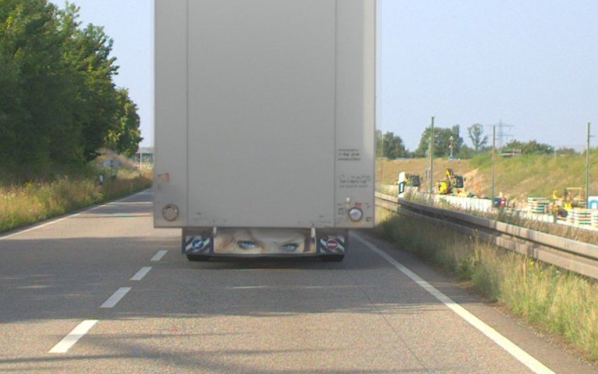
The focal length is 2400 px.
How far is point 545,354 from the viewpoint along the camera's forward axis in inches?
743

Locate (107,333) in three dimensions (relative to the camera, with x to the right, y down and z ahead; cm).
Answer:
(-168, 128, 2104)

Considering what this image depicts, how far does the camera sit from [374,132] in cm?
3298

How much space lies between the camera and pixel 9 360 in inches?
726

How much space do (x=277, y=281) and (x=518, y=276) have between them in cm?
463

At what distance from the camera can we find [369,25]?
32.8 metres

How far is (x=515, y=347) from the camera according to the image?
64.3ft

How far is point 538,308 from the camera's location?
23.8 meters

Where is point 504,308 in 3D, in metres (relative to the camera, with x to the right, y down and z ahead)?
(2.13, 1.25, 24.84)

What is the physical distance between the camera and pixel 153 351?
19.2 metres

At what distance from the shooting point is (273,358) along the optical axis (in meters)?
18.7

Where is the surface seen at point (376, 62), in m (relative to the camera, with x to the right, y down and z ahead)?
(1.06, -1.68, 32.60)

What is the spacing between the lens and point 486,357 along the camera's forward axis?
18.8 m
